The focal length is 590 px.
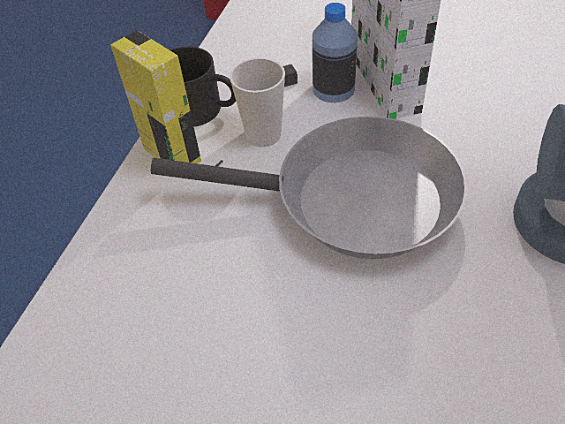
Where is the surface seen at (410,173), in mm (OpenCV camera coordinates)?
(177, -53, 823)

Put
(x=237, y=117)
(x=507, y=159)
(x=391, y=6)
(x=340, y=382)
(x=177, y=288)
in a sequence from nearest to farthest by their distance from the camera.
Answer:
1. (x=340, y=382)
2. (x=177, y=288)
3. (x=391, y=6)
4. (x=507, y=159)
5. (x=237, y=117)

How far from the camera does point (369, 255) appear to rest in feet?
2.332

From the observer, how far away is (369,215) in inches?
30.69

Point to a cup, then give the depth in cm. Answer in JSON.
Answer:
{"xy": [260, 103], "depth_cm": 80.3}

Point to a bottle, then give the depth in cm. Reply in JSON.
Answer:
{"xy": [334, 56], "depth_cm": 86.6}

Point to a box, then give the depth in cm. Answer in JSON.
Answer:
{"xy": [157, 97], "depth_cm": 73.7}

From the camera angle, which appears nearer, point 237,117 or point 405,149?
point 405,149

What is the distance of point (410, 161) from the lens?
0.837m

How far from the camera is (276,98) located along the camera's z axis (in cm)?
80.9

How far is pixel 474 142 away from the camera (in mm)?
860

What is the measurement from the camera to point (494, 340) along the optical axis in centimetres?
66.1

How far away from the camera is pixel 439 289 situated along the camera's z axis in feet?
2.319

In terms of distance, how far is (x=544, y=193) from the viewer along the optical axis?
66.7 centimetres

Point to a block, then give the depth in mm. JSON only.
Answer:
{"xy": [290, 75], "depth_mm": 950}

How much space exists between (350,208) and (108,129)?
1.286 m

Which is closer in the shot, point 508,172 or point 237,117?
point 508,172

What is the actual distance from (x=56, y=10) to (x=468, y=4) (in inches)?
71.28

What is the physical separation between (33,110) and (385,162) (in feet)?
4.906

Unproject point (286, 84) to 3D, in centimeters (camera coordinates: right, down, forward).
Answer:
(0.6, -20.7, 96.0)

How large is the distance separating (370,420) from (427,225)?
10.51 inches
